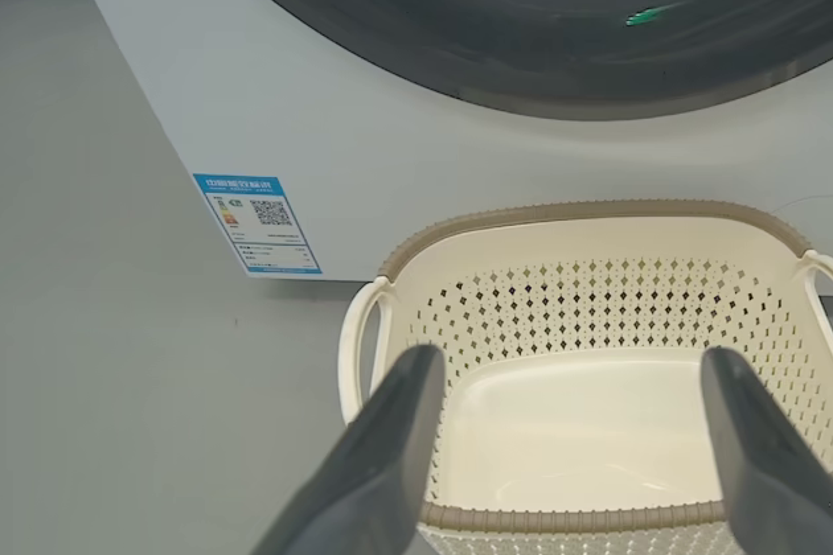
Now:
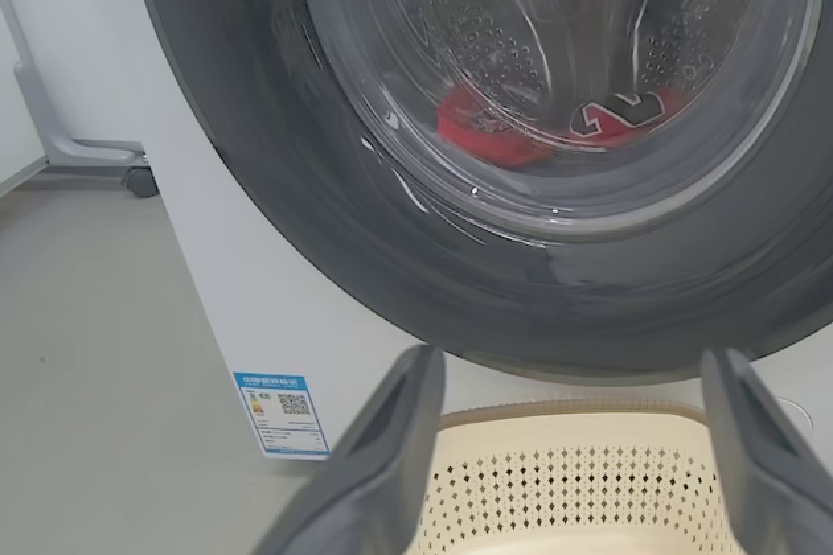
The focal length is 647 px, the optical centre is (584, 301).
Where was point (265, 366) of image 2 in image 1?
[231, 168]
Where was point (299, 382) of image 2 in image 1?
[273, 185]
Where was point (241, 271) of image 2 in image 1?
[177, 39]
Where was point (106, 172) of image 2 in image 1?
out of view
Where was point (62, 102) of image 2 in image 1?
out of view
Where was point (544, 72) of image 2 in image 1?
out of view
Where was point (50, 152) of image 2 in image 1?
out of view
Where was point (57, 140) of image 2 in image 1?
out of view
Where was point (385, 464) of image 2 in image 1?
on the gripper
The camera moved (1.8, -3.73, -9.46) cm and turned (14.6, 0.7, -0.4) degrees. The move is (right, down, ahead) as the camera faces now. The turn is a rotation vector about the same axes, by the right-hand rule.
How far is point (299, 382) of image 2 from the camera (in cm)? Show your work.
In image 1: (273, 185)
Lens distortion: small
Corrected for the turn = (273, 185) rotated by (-14.6, -0.7, 0.4) degrees = (268, 349)
Parallax in y = 349 − 382 = -33 px
Pixels from centre = 349 − 301 = 48 px
Depth = (focal length × move down − pixels from centre × move ahead) ÷ parallax = (647 × (-3.73) − 48 × (-9.46)) ÷ (-33) = (-2413.31 − (-454.08)) ÷ (-33) = -1959.23 ÷ (-33) = 59.4 cm
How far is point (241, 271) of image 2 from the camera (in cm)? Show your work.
In image 1: (177, 39)
Lens distortion: too large to triangulate
Estimated depth ≈ 51.9 cm
